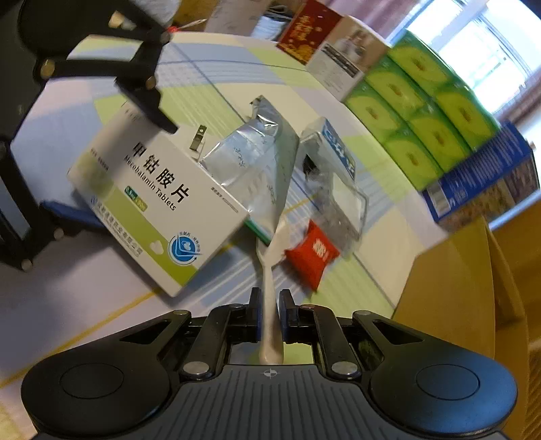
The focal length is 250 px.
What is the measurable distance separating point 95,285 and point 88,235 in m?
0.04

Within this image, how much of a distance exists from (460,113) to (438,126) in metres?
0.06

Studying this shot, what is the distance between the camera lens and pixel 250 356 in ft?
0.51

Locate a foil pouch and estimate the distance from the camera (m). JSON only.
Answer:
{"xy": [256, 162], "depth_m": 0.185}

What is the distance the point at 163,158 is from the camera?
0.13 meters

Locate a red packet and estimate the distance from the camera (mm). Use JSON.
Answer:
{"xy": [312, 252], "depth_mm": 207}

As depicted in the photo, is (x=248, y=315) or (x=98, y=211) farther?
(x=98, y=211)

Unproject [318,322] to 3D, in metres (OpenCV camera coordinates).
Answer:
(0.017, 0.030, 0.083)

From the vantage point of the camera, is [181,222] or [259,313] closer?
[259,313]

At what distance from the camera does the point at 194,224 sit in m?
0.13

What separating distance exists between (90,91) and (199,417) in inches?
11.78

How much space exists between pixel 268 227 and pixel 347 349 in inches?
5.34

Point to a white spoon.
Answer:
(267, 272)

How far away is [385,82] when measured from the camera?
1.348ft

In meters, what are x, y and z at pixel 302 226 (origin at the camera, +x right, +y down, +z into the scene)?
(0.032, -0.008, 0.248)

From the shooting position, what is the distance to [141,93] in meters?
0.11

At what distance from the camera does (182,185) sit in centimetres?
13.4

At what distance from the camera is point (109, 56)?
0.23 m

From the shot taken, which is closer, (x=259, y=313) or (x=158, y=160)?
(x=259, y=313)

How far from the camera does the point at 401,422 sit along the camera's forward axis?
0.04m
